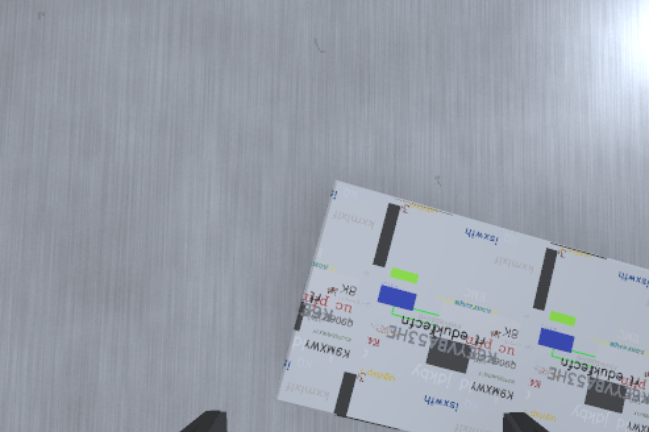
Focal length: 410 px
Input: Does the box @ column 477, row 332 lie left or right of the jaws?
Output: right
Input: How far do I shift left or right to line up with point column 257, row 166? (Unit: mm)
Output: left: 43 mm
Input: What direction, left or right, puts the gripper in line with point column 299, row 63?
Output: left
